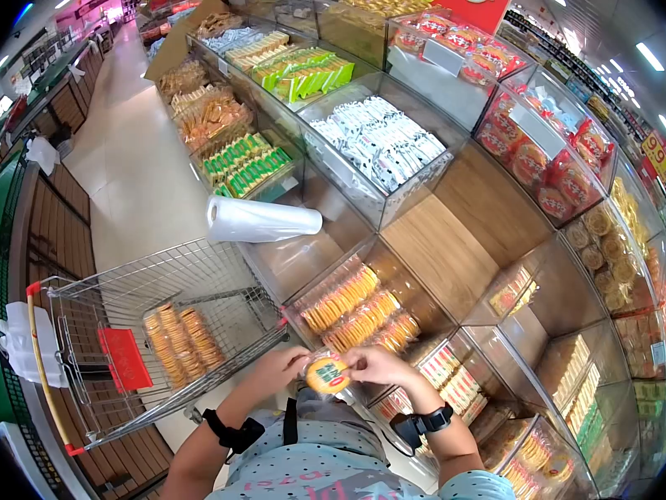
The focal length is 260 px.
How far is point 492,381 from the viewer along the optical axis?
0.58m

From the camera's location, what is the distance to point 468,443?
0.900 ft

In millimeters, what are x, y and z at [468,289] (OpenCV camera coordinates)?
(348, 102, 588)

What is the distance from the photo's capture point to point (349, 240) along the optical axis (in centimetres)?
84.4

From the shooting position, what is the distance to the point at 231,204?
1.828 feet

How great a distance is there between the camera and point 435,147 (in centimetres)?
56.2

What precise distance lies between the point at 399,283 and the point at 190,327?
28.60 inches

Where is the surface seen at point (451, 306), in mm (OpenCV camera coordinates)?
(287, 138, 563)

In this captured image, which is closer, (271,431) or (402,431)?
(402,431)

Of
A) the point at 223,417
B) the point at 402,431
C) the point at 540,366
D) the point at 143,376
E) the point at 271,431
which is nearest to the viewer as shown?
the point at 223,417

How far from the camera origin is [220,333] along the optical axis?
2.782 feet

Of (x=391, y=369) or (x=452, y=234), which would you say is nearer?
(x=391, y=369)

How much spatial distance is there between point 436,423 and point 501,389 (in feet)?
1.47

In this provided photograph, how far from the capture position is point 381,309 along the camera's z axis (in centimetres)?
70.2

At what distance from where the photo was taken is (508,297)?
53.1cm

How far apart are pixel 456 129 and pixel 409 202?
0.784ft

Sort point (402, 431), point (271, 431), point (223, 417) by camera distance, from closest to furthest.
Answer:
point (223, 417) → point (402, 431) → point (271, 431)

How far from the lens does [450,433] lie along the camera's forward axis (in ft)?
0.95

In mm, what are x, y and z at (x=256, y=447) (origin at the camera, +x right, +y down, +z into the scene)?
(-135, 342, 329)

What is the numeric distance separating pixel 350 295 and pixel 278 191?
38.7 centimetres

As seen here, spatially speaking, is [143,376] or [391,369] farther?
[143,376]

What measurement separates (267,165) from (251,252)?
0.27m

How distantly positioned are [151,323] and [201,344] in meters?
0.25
